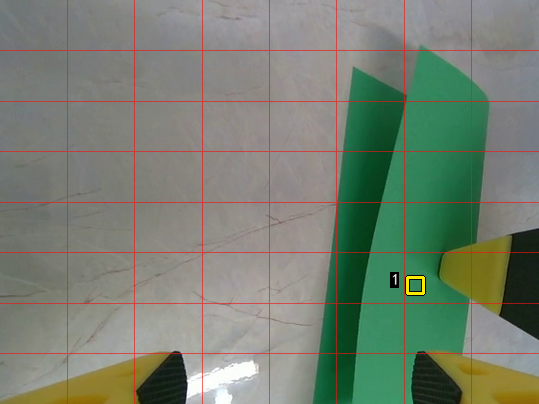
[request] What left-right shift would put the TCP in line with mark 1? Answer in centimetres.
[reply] right by 6.1
